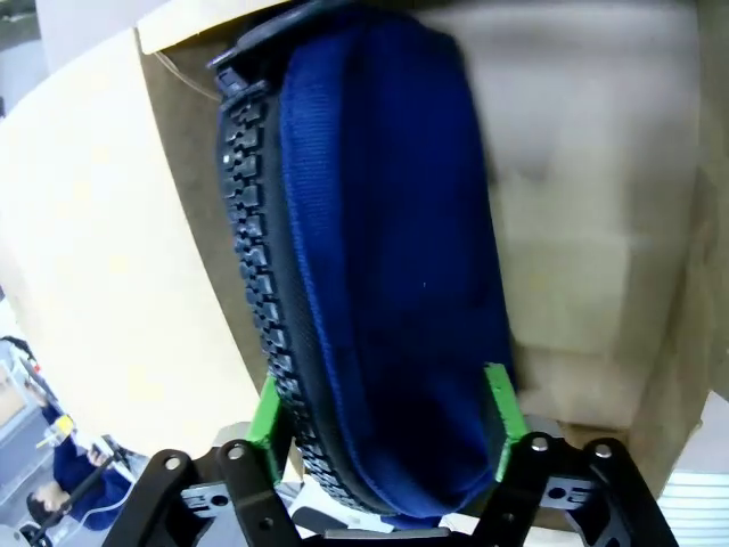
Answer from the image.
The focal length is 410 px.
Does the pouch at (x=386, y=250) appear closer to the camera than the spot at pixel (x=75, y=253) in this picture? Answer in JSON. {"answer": true}
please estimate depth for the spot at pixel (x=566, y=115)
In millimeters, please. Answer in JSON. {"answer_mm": 144}
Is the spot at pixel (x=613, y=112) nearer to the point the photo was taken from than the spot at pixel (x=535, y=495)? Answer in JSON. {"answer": false}
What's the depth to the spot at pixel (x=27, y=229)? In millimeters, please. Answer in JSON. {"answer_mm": 185}
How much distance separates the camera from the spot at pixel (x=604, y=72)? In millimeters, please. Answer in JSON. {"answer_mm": 127}
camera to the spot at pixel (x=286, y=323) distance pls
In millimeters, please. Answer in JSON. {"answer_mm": 112}
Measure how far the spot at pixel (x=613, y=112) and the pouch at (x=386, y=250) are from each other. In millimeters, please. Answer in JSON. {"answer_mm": 108}
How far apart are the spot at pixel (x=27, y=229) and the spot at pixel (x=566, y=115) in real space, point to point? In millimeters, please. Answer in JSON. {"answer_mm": 283}
